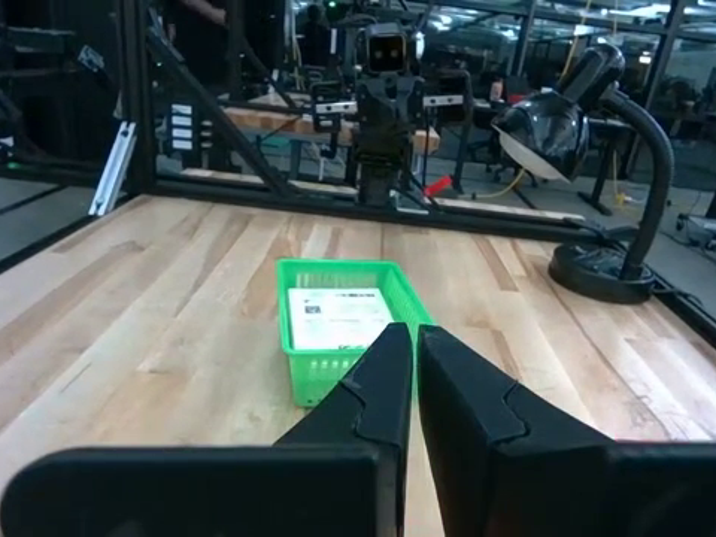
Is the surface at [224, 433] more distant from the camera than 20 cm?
yes
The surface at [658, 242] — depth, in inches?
Around 140.2 in.
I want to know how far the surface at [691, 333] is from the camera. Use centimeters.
51.0 cm.
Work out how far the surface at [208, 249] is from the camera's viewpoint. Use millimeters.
Its depth is about 585 mm.
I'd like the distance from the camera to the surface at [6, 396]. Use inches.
Depth: 13.0 in.
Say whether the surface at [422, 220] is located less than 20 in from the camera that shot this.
no
